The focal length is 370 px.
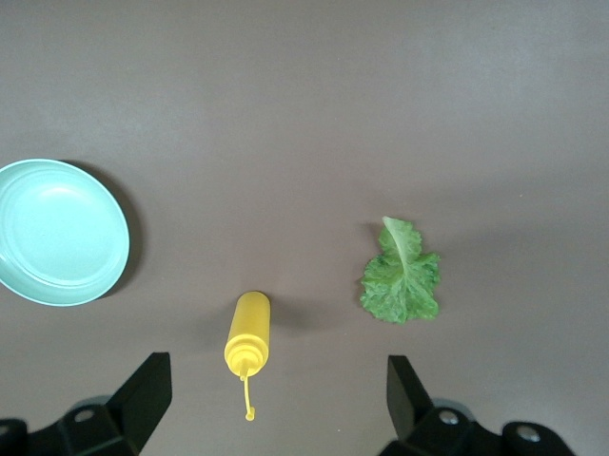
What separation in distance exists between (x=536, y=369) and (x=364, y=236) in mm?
351

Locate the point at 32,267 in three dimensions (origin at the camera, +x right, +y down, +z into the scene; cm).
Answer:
(-37.9, 5.2, 50.4)

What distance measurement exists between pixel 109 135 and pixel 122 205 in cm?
9.2

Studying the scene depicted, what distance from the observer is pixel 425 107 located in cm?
47.3

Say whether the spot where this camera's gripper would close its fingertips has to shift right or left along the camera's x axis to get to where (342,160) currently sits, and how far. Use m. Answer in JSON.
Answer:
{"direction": "right", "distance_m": 0.057}

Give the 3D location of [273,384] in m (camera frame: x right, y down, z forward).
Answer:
(-0.051, 0.238, 0.564)

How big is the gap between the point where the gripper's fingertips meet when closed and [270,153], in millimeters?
357

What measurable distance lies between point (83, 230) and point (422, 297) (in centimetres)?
47.3

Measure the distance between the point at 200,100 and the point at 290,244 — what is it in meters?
0.222

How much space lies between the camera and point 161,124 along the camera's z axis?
0.471 m

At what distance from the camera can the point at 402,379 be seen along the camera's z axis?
0.126 m

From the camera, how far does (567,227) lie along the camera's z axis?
51.5 cm

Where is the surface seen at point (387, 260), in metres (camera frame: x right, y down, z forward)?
(0.112, 0.043, 0.510)

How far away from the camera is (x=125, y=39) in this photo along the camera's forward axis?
447mm

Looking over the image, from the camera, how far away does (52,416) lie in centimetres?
56.8

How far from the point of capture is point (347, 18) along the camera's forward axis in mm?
447

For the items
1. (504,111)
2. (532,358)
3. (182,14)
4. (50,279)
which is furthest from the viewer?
(532,358)

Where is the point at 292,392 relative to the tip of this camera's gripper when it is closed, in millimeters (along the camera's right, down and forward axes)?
(-11, 194, 405)

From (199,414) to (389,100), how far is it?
0.544 meters

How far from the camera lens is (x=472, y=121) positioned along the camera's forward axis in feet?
1.569

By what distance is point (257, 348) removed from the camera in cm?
39.0

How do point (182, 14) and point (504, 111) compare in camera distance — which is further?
point (504, 111)

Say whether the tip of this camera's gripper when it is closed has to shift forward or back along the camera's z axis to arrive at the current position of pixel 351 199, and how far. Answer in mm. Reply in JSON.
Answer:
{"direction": "forward", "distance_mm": 335}

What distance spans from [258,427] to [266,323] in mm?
239

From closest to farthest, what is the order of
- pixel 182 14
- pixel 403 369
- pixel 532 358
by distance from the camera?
pixel 403 369 → pixel 182 14 → pixel 532 358

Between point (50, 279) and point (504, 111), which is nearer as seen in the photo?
point (504, 111)

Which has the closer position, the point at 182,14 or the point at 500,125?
the point at 182,14
